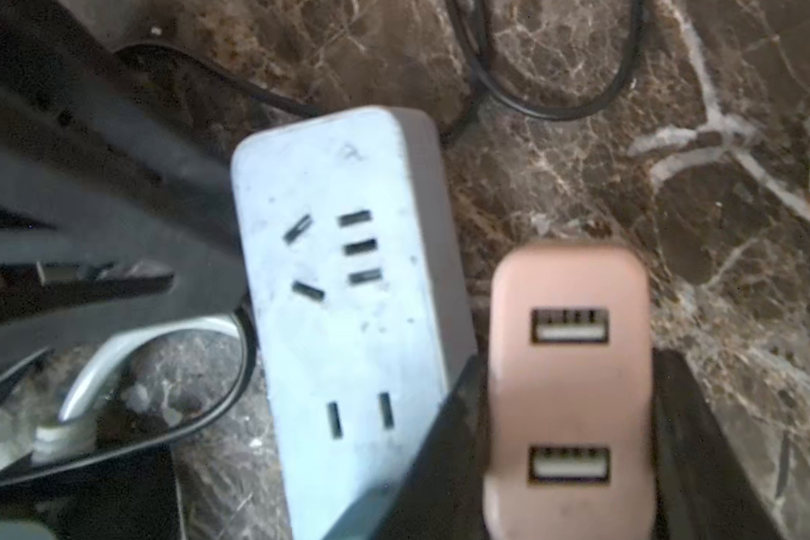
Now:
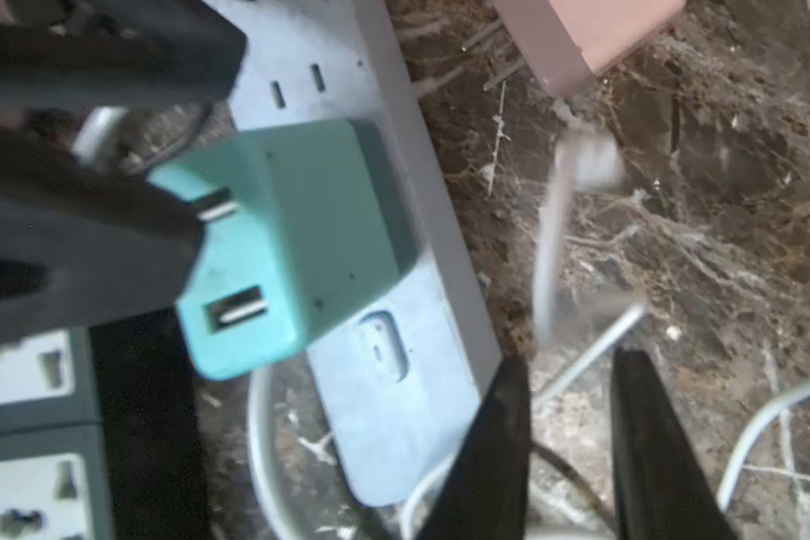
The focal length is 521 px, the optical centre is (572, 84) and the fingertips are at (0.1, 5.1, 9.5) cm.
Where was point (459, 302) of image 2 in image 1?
out of view
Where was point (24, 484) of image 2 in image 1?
out of view
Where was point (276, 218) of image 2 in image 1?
out of view
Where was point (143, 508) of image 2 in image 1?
out of view
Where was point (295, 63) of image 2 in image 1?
[361, 387]
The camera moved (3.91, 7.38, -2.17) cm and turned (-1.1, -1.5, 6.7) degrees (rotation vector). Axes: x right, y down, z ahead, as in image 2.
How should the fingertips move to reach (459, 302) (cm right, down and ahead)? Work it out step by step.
Match in image 1: out of view, so can't triangulate
Depth by eye ≈ 14.6 cm
Right of the camera ≈ -3.2 cm
Down from the camera ≈ 5.7 cm
Offset = (right, down, depth) − fingertips = (-3.2, 5.7, 14.6) − (0.1, 5.1, 9.5) = (-3.3, 0.6, 5.1) cm
Between the fingers? no
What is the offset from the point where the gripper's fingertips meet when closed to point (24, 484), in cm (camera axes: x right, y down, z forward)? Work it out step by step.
Match in image 1: out of view, so can't triangulate
Depth by eye ≈ 15.1 cm
Right of the camera ≈ -16.0 cm
Down from the camera ≈ 10.9 cm
Offset = (right, down, depth) − fingertips = (-16.0, 10.9, 15.1) − (0.1, 5.1, 9.5) = (-16.1, 5.8, 5.6) cm
Between the fingers? no
